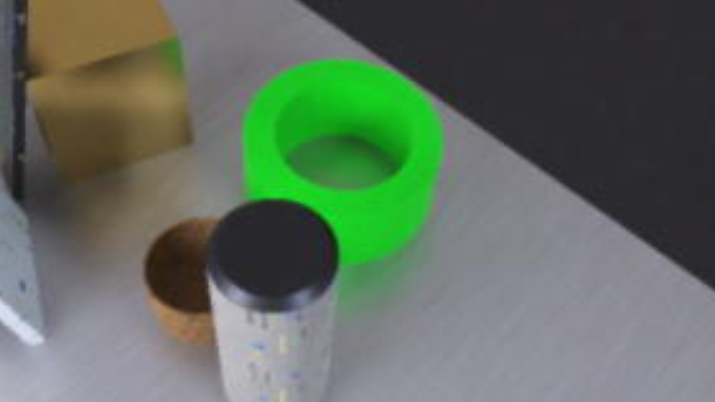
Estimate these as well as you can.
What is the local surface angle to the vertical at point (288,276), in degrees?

About 90 deg

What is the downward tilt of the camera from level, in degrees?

About 55 deg

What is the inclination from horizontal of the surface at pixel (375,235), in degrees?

About 90 deg

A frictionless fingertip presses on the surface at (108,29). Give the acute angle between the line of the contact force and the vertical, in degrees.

About 0 deg

